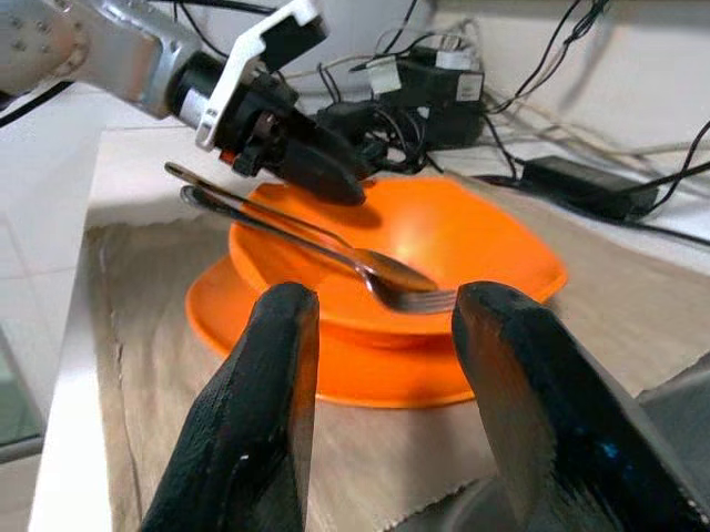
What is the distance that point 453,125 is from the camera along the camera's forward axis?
25.97 inches

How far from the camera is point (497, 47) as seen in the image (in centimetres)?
68.1

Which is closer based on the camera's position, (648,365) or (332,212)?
(648,365)

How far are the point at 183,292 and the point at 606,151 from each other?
508 millimetres

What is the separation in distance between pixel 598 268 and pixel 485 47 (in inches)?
18.83

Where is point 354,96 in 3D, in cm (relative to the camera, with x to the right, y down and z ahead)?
(0.3, -29.2, 79.7)

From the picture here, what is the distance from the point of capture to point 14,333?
32.54 inches

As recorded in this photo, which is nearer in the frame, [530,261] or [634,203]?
[530,261]

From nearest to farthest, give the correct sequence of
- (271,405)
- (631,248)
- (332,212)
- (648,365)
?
(271,405), (648,365), (332,212), (631,248)

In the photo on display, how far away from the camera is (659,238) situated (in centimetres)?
44.0

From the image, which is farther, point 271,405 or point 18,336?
point 18,336

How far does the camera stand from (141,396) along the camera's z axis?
22.2 cm

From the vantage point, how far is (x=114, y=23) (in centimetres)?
27.6

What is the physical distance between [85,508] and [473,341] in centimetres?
17.6

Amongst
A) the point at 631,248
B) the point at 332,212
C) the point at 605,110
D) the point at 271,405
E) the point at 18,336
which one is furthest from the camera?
the point at 18,336

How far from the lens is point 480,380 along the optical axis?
3.52 inches

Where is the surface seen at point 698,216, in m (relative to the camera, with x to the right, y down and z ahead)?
(0.350, -0.043, 0.446)

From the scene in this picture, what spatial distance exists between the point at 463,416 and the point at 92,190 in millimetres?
457

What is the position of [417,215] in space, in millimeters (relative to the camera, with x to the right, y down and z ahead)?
(50, -34, 343)

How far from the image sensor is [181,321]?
0.275m

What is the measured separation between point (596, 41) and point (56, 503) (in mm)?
647

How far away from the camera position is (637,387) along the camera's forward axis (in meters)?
0.253

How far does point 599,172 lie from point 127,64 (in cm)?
49.5
